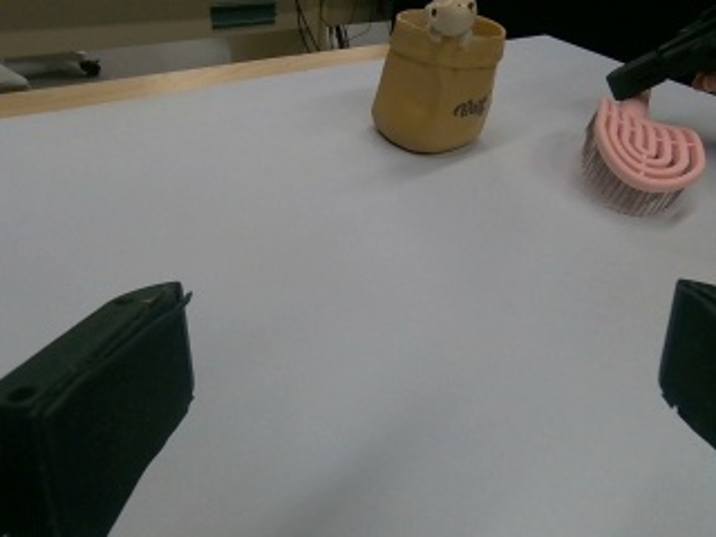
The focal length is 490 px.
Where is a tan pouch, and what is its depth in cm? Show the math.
Pixel: (437, 74)
Edges: (420, 151), (448, 38)
Size in pixels = sqrt((448 - 420)**2 + (151 - 38)**2) = 116 px
True size ~ 7.2 cm
Distance from the camera = focal length * true size / size in pixels = 490 * 7.2 / 116 = 30.4 cm
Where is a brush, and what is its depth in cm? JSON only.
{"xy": [641, 153], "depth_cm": 30.7}
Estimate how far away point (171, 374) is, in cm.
8.0
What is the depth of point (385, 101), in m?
0.33
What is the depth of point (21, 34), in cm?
113.1
